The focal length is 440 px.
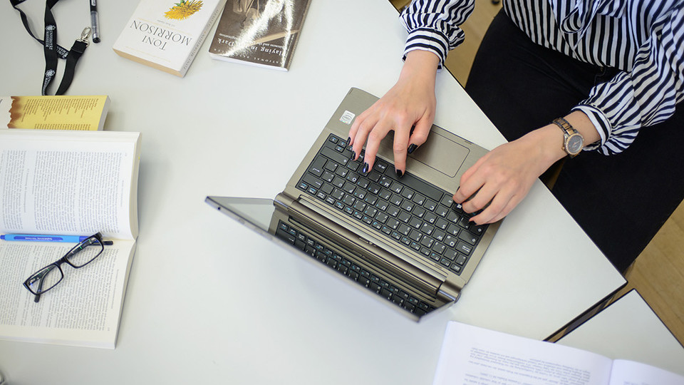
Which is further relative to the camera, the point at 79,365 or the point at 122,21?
the point at 122,21

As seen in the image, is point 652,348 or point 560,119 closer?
point 652,348

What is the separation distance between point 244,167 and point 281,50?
25cm

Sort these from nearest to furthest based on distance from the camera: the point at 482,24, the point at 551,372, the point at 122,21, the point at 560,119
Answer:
the point at 551,372 < the point at 560,119 < the point at 122,21 < the point at 482,24

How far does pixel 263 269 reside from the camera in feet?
2.33

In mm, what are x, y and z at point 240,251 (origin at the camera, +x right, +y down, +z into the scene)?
(-166, 96, 724)

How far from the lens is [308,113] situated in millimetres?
805

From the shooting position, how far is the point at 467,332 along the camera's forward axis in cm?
64

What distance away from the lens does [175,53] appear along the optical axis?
85 centimetres

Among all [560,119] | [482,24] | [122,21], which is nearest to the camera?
[560,119]

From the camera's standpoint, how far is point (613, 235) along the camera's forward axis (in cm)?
92

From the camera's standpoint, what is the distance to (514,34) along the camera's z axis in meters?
1.00

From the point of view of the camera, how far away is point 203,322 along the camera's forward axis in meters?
0.69

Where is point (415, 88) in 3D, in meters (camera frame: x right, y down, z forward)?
(0.12, -0.18, 0.75)

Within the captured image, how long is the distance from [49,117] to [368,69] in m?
0.59

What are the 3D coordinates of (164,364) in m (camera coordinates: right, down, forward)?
(-0.27, 0.26, 0.67)

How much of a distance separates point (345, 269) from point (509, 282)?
0.81 feet

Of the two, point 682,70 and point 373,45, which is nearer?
point 682,70

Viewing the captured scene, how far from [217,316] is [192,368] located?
8 centimetres

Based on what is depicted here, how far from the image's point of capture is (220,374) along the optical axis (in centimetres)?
66

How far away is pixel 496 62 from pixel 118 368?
958 millimetres

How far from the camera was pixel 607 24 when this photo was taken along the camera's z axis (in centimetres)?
78

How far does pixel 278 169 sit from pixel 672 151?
0.75 meters
